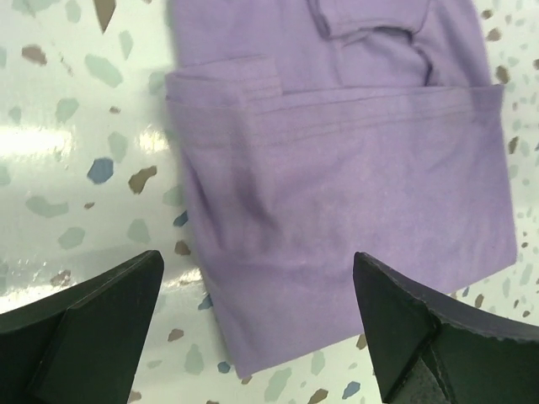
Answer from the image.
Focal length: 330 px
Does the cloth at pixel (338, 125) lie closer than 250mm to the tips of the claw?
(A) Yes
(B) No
(A)
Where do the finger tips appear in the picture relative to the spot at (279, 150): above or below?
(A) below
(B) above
(A)
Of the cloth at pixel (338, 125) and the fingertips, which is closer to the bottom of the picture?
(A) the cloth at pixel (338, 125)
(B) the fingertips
(B)
